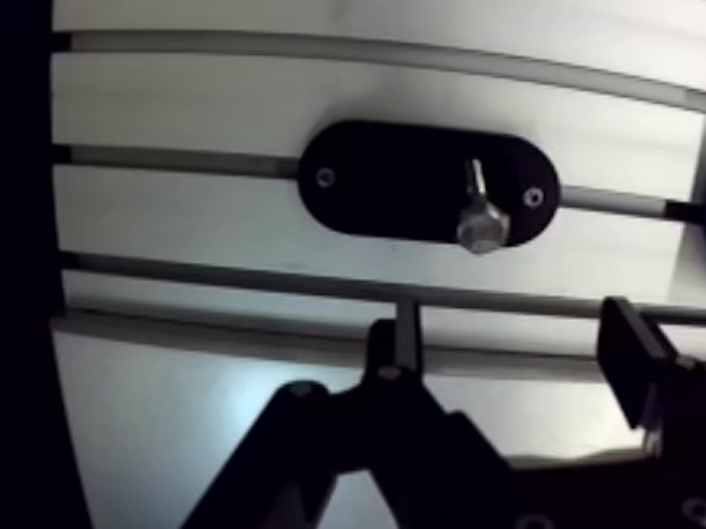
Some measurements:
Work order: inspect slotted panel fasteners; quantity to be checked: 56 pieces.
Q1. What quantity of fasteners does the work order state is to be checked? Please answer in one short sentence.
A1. The work order states that 56 pieces are to be checked.

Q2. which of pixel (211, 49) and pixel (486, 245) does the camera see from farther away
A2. Pixel (211, 49)

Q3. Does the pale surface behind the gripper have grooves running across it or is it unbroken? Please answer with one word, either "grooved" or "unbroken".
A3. Grooved

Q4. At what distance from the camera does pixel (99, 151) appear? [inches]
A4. 10 in

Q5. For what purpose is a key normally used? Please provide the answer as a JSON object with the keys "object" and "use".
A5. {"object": "key", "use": "opening and closing a lock"}

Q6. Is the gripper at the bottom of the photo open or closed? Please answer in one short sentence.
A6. The gripper is open.

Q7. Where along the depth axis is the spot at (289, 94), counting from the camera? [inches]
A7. 9 in

